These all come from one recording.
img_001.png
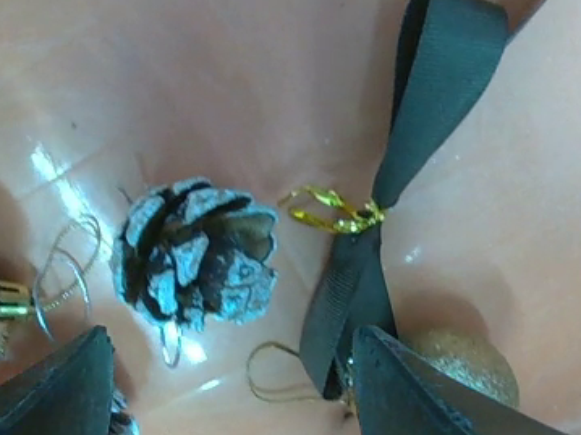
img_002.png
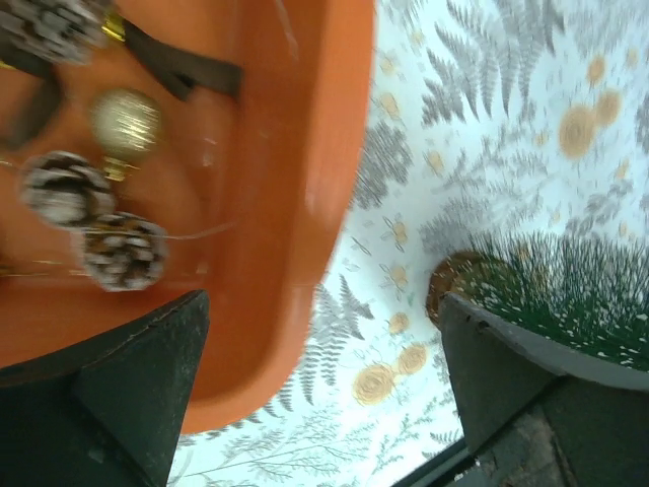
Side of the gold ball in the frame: left.
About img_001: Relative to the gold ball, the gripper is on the left.
